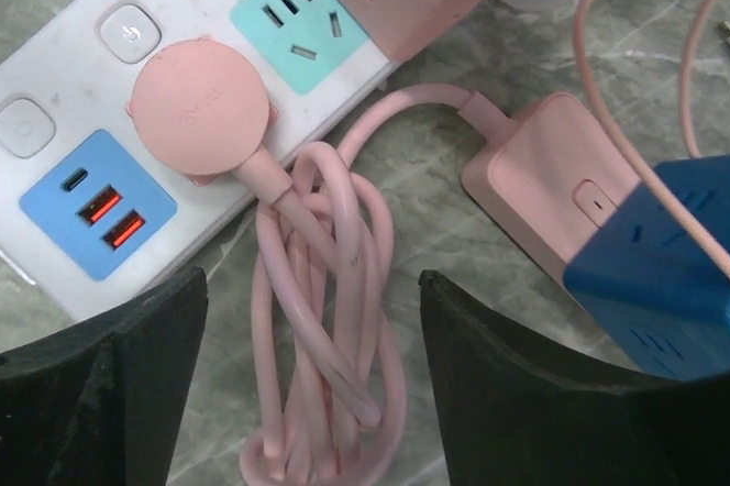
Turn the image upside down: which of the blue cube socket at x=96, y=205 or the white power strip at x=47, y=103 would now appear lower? the white power strip
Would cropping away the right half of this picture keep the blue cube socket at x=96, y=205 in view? yes
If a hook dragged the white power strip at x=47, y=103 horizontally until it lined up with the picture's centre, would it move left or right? right
